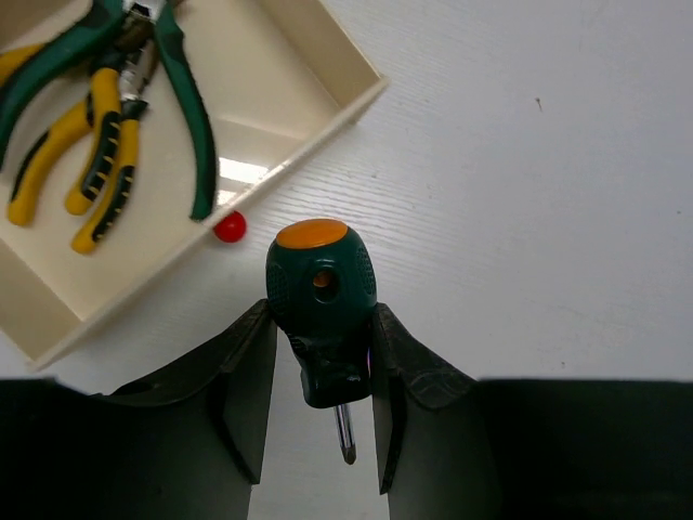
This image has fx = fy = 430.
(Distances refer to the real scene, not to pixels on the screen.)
How far do you reckon the point at (469, 497) is from the point at (450, 68)?
31.4 centimetres.
What is the distance between the camera and the point at (173, 270)?
27.2 centimetres.
How far away from the viewer does the point at (232, 165) sit?
27.5 centimetres.
distance from the point at (394, 340) to the point at (214, 127)?
22.0 centimetres.
How far is the point at (232, 165) located from the point at (651, 59)?
33.7 centimetres.
